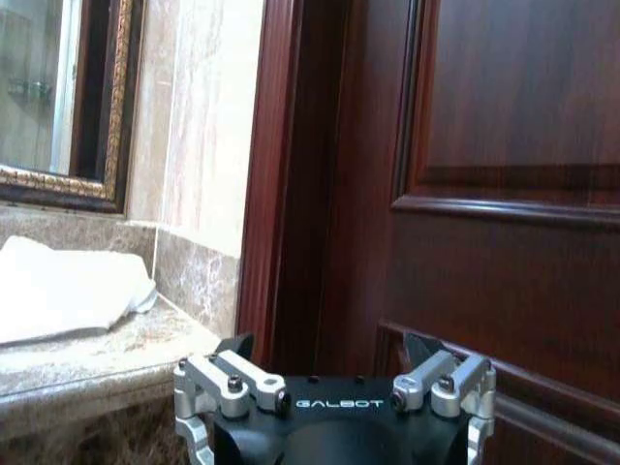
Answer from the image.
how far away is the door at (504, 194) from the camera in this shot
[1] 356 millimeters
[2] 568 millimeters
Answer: 1
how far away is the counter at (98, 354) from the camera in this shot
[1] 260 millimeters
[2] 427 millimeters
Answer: 2
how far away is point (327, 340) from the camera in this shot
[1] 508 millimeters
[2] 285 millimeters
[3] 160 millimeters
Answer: 1
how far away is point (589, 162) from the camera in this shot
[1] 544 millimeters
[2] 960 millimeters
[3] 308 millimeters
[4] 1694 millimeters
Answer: 3
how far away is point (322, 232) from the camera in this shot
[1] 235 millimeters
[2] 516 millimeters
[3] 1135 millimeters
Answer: 2
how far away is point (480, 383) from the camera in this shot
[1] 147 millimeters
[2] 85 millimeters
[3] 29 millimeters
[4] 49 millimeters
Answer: 1
